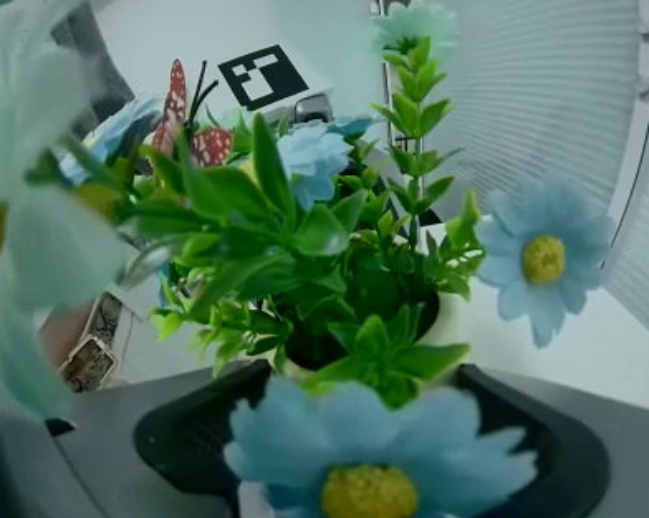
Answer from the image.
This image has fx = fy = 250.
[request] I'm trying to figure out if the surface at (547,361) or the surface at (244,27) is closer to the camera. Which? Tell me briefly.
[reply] The surface at (547,361), it seems.
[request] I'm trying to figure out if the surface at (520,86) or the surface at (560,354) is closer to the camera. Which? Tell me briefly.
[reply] The surface at (560,354), it seems.
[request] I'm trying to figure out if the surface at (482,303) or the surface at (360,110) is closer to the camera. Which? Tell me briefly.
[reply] The surface at (482,303), it seems.
